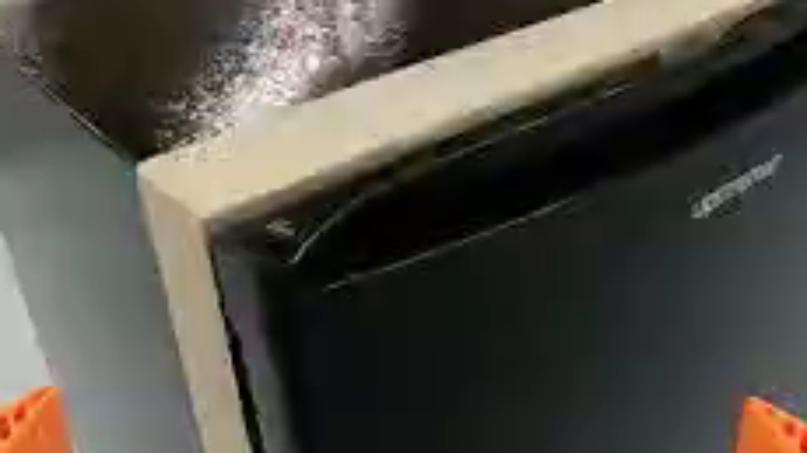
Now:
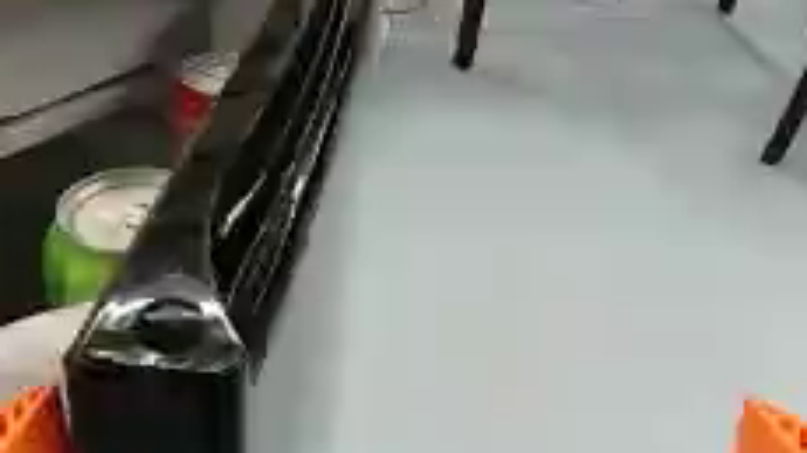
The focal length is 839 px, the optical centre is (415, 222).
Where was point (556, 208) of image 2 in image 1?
out of view
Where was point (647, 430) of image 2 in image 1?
out of view
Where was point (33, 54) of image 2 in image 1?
hidden
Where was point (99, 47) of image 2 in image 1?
hidden
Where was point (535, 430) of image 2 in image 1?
out of view
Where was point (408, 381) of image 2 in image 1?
out of view
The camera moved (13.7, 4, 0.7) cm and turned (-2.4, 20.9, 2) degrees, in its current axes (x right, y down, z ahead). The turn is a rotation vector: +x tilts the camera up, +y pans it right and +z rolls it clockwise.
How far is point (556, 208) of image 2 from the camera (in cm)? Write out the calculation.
Same point in image 1: out of view, so can't triangulate
Depth by eye: about 180.9 cm
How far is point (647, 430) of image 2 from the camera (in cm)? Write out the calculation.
Same point in image 1: out of view, so can't triangulate
Depth by eye: about 128.7 cm
